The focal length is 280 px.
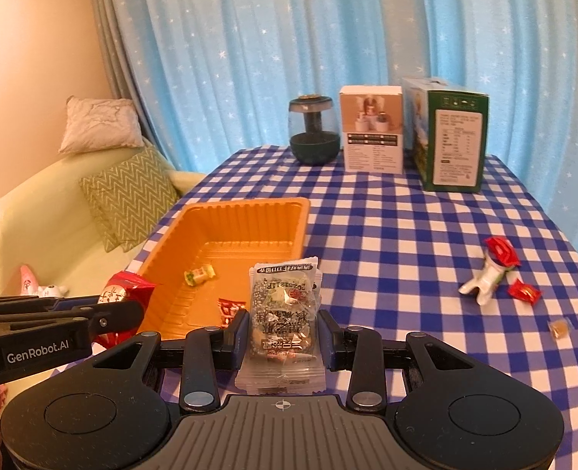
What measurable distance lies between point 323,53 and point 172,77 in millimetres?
756

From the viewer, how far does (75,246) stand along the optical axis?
3.522ft

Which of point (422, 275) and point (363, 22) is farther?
point (363, 22)

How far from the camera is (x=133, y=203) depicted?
1139mm

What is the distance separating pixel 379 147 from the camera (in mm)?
585

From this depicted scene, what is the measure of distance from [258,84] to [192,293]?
0.862 m

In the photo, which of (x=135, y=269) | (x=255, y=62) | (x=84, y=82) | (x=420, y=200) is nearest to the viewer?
(x=135, y=269)

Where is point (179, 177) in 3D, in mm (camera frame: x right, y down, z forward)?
(-533, -286, 1317)

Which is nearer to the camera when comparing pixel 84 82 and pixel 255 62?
pixel 255 62

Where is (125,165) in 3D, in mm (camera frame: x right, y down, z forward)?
(-746, -328, 1143)

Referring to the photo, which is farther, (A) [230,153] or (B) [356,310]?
(A) [230,153]

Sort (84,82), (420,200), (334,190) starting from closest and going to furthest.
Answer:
(420,200)
(334,190)
(84,82)

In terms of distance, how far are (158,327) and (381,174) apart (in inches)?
20.84

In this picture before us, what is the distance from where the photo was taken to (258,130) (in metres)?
1.115

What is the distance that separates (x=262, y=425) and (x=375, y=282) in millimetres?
339

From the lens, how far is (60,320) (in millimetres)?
92

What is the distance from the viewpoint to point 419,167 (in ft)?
1.834

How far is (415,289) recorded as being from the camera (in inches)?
13.53

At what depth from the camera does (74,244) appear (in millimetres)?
1070

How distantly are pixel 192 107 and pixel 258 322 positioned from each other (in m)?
1.313

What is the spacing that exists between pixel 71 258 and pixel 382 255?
1329mm

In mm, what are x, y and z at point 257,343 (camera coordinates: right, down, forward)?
(-15, 52, 131)

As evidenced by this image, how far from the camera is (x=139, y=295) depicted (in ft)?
0.589
